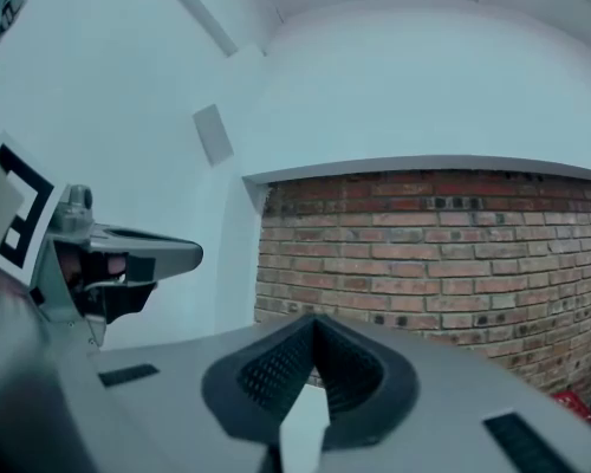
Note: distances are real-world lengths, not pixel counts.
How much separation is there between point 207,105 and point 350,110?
0.549 m

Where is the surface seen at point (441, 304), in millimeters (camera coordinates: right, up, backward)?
(473, -231, -458)

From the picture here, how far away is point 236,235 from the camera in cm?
69.8

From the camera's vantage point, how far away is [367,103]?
516 mm

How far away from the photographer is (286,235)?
74.5 cm

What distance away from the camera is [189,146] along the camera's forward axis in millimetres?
632

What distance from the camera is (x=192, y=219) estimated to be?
670 millimetres

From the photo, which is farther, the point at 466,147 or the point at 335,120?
the point at 335,120

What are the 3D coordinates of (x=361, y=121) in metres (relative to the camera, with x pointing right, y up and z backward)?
(0.220, 0.397, -0.517)

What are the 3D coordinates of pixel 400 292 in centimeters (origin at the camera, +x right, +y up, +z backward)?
(34.6, -19.3, -52.5)

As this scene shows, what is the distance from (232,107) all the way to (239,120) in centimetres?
6.3

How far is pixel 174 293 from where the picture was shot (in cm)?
59.2

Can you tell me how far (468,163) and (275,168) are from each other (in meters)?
0.679

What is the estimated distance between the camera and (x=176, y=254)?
0.476 feet

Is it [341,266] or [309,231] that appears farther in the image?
[309,231]

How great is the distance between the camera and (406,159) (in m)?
0.462

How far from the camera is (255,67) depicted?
72.4 centimetres

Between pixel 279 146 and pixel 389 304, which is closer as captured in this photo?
pixel 389 304

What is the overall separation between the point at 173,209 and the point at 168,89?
47.9cm

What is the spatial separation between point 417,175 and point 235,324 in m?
0.911

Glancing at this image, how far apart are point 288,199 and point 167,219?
0.488m
